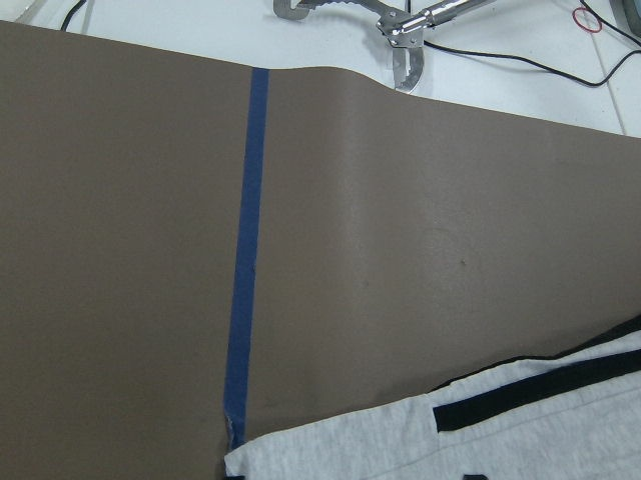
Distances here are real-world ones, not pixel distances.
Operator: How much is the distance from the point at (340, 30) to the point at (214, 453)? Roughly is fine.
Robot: distance from the point at (340, 30) to the point at (214, 453) is roughly 413mm
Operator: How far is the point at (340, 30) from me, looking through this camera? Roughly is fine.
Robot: The camera's distance to the point at (340, 30) comes out to 469mm.
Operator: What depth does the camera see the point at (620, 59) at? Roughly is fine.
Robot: Relative to the camera, the point at (620, 59) sits at a depth of 567mm.
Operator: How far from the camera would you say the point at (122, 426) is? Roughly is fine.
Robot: The point at (122, 426) sits 192mm from the camera.
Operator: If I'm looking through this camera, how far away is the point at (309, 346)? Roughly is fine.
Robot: The camera sees the point at (309, 346) at a depth of 225mm.
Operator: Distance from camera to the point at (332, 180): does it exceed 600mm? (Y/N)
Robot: N
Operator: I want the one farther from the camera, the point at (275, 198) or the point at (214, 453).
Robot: Comparing how far the point at (275, 198) and the point at (214, 453) are from the camera, the farther is the point at (275, 198).
